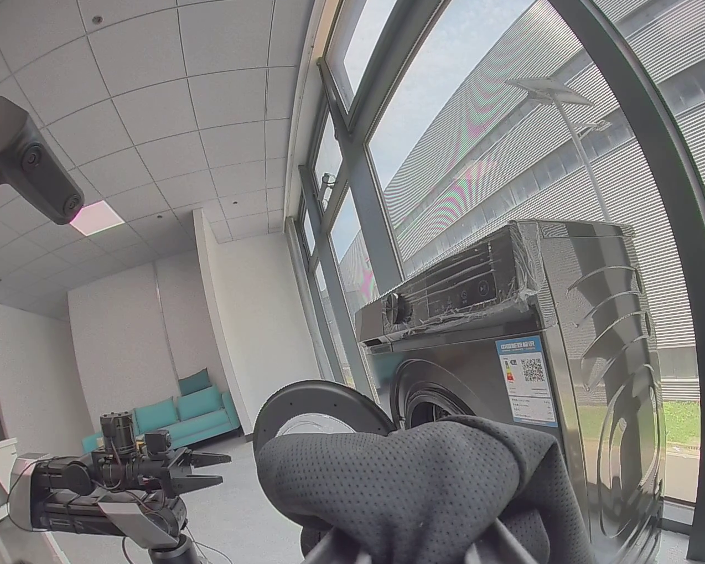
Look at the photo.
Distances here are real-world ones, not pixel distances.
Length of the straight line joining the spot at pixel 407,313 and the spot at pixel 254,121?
3024 millimeters
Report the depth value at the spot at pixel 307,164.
3631 millimeters
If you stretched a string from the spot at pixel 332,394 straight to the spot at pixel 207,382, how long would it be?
4475 millimeters
